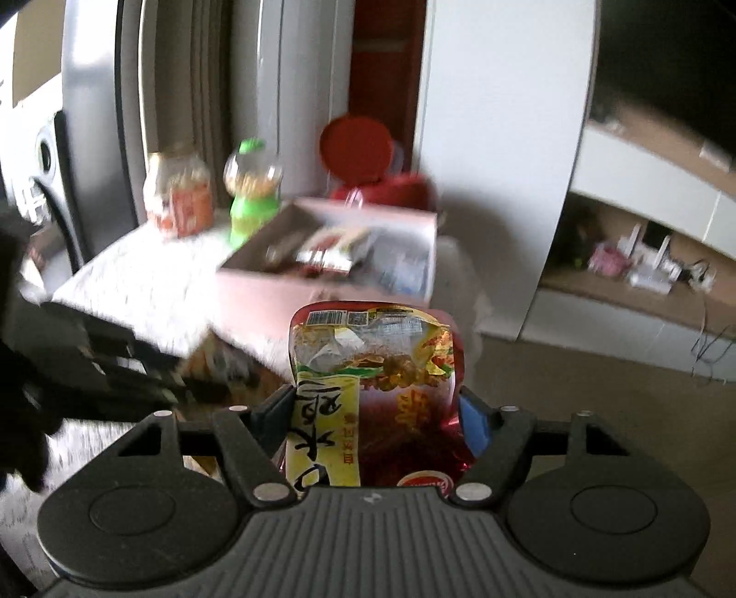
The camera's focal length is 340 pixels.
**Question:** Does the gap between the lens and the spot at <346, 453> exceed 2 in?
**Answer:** yes

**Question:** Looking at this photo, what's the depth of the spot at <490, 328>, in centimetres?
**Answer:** around 115.7 cm

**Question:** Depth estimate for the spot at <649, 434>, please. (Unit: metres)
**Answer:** around 0.810 m

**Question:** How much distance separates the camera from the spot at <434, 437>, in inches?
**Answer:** around 4.5 in

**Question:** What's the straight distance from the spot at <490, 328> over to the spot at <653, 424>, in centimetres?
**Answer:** around 72.2 cm

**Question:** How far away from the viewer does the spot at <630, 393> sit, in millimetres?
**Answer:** around 959 mm

